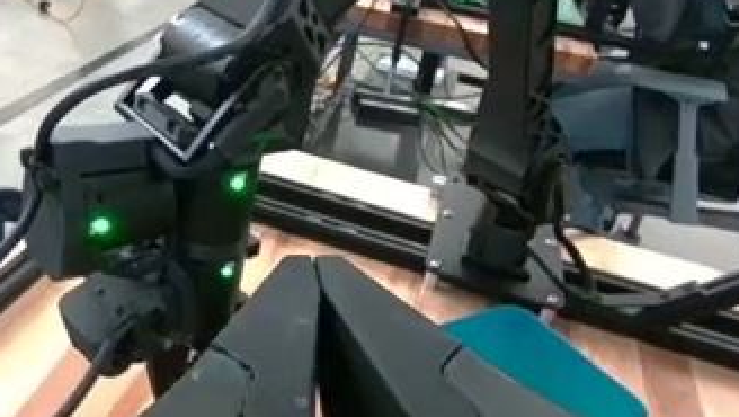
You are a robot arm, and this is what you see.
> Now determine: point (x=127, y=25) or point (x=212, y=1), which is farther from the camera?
point (x=127, y=25)
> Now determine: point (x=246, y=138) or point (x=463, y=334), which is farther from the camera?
point (x=463, y=334)
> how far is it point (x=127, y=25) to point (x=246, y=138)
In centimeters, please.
386.5
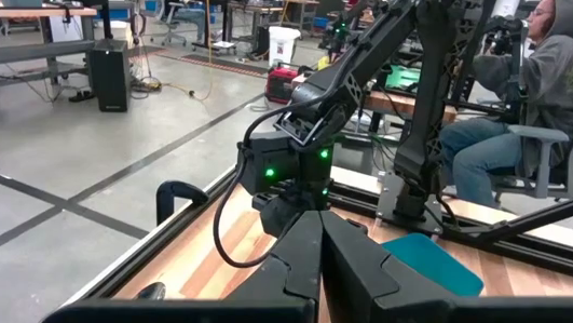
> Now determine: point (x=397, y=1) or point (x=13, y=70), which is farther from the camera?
point (x=13, y=70)
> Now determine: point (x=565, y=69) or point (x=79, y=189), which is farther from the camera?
point (x=79, y=189)
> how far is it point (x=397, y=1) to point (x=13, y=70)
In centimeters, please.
446.4
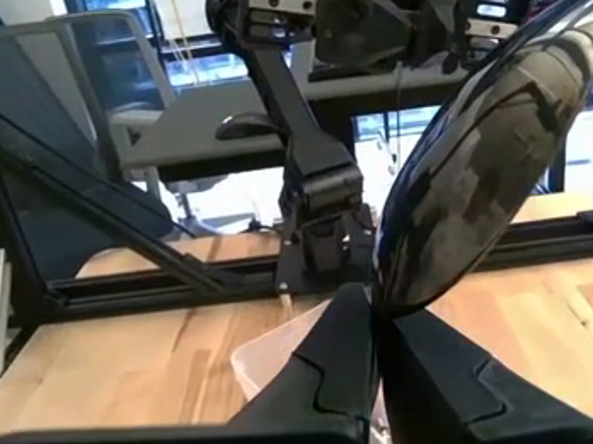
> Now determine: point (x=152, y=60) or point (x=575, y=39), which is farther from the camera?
point (x=152, y=60)
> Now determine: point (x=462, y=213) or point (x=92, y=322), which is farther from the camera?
point (x=92, y=322)
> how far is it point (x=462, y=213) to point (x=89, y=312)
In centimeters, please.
67.6
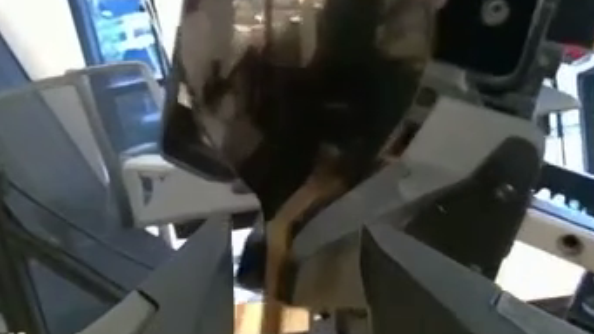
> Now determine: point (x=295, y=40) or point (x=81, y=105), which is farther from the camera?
point (x=81, y=105)
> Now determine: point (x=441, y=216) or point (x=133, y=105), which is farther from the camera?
point (x=133, y=105)
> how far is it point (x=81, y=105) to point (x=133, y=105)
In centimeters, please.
19.3
